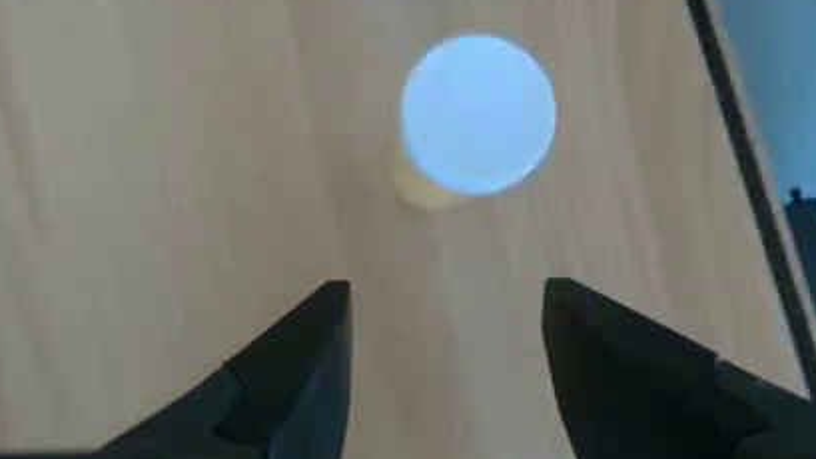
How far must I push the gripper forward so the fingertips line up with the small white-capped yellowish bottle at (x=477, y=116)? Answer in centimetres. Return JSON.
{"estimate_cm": 0.7}
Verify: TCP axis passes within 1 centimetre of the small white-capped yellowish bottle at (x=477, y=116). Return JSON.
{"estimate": false}
